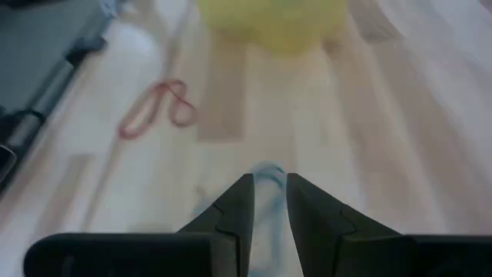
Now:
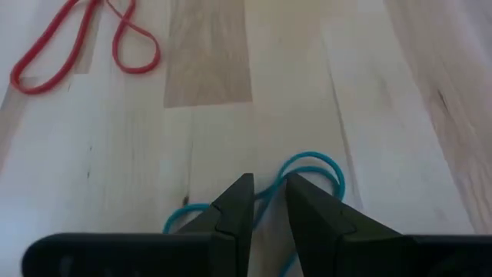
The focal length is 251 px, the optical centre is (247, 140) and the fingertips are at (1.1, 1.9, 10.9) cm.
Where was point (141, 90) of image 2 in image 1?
[183, 135]
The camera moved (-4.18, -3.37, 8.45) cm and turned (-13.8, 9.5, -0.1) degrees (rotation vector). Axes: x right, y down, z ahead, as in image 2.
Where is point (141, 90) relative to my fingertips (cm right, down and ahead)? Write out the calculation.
In image 1: (183, 135)
Lens distortion: small
Without the rotation = (183, 135) rotated by (13.8, -9.5, 0.1) degrees = (133, 70)
Parallax in y = 70 − 90 = -20 px
Pixels from centre = 70 − 140 = -70 px
Depth = (focal length × move down − pixels from centre × move ahead) ÷ parallax = (251 × (-3.37) − (-70) × 8.45) ÷ (-20) = (-845.87 − (-591.5)) ÷ (-20) = -254.37 ÷ (-20) = 12.7 cm
Right of the camera = (x − centre x) × depth ÷ focal length = (141 − 247) × 12.7 ÷ 251 = -5.4 cm
Down from the camera = (y − centre y) × depth ÷ focal length = (90 − 140) × 12.7 ÷ 251 = -2.5 cm
Offset = (right, down, depth) − fingertips = (-5.4, -2.5, 12.7) − (1.1, 1.9, 10.9) = (-6.5, -4.4, 1.8) cm
Between the fingers? no
